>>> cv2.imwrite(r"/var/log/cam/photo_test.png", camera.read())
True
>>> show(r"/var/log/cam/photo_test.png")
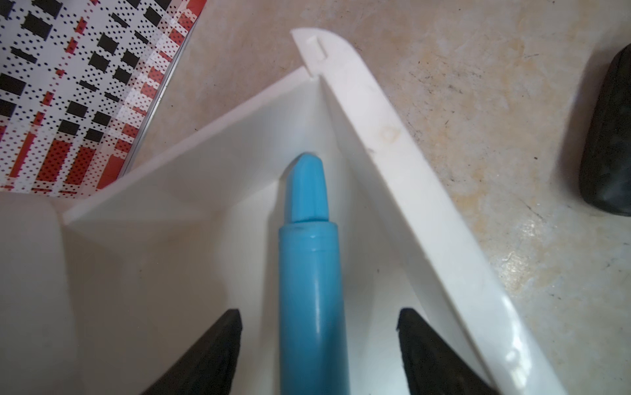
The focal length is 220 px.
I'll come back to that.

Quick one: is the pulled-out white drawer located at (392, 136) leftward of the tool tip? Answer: no
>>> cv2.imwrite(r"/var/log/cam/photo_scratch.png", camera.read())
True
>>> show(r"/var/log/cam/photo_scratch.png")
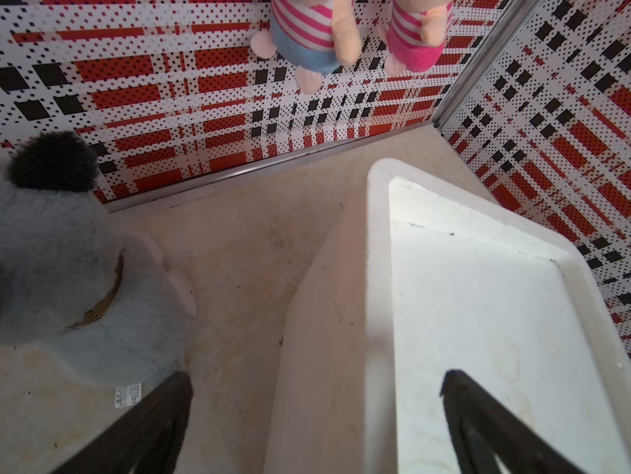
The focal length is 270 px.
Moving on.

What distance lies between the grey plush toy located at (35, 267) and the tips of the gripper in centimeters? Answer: 18.4
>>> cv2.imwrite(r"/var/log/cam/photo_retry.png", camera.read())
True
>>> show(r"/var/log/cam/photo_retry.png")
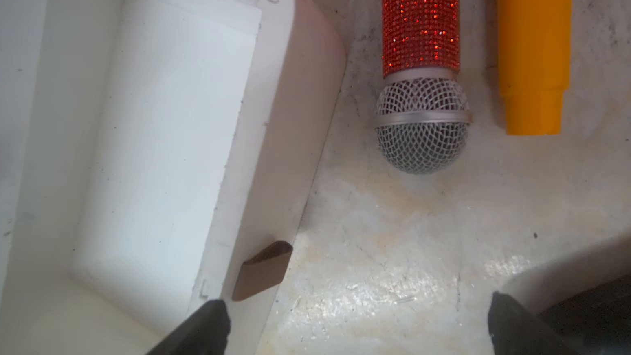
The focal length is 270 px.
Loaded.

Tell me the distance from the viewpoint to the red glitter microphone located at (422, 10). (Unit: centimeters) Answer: 13.3
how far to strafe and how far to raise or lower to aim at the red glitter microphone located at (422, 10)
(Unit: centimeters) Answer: 3.1 to the right, 9.1 up
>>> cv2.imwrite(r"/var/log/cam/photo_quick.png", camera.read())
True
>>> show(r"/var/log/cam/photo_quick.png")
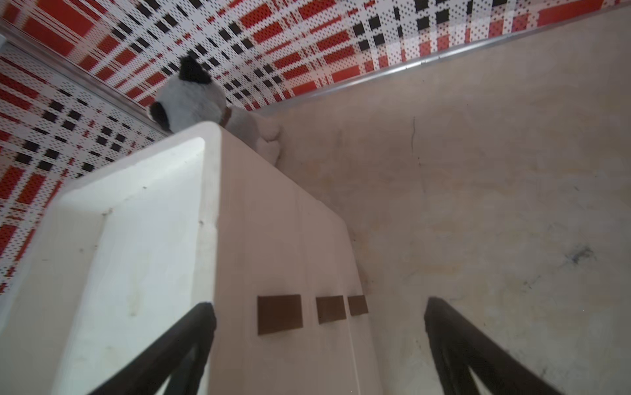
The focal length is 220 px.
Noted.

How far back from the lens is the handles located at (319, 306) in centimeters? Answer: 19.9
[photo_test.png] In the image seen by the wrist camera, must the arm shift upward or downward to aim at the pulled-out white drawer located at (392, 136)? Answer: up
